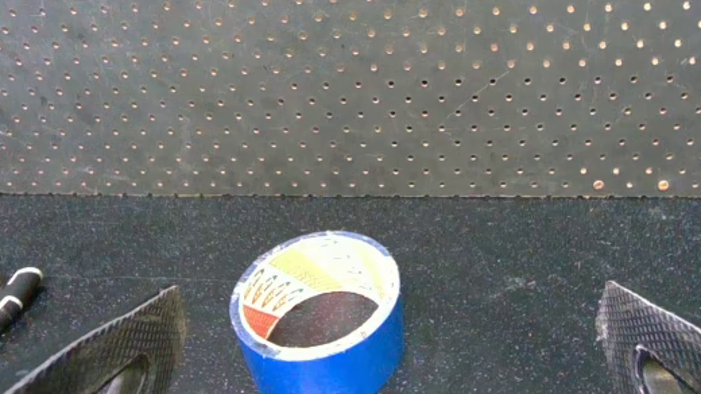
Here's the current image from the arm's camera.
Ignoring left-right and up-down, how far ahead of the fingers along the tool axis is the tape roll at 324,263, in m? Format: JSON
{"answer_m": 0.15}
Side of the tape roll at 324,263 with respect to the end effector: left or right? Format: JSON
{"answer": "left"}
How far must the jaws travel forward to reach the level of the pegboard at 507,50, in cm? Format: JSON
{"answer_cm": 24}
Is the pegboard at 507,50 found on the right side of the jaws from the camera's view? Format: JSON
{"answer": true}
